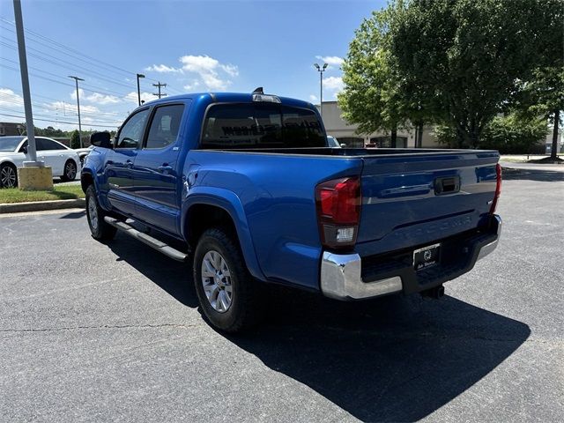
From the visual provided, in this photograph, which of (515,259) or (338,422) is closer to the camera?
(338,422)

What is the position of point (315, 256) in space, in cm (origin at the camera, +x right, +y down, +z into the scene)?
(21, 29, 271)

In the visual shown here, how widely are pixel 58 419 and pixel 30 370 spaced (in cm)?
71

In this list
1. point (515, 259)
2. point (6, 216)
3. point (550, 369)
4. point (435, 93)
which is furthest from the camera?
point (435, 93)

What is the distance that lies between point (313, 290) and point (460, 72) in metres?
17.4

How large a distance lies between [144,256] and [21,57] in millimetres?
7378

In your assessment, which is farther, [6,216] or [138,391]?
[6,216]

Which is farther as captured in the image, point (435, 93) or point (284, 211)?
point (435, 93)

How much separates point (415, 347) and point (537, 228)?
217 inches

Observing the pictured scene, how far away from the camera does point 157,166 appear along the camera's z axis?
14.6 ft

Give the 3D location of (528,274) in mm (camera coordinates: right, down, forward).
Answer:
(2924, 748, 5105)

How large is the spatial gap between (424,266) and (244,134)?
7.45 ft

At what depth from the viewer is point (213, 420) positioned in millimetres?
2504

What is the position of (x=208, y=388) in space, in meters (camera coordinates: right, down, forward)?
(-0.49, 1.17, 2.84)

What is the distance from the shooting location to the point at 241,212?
316cm

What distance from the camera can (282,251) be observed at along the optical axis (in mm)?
2908

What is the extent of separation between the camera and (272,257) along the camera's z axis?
298cm

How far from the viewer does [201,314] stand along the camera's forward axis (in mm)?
4047

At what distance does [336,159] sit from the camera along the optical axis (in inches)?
103

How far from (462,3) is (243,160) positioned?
1653 centimetres

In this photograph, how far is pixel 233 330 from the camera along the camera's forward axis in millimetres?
3512

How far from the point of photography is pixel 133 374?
9.83 feet

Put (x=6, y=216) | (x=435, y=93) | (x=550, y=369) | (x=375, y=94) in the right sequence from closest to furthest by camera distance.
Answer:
(x=550, y=369), (x=6, y=216), (x=435, y=93), (x=375, y=94)
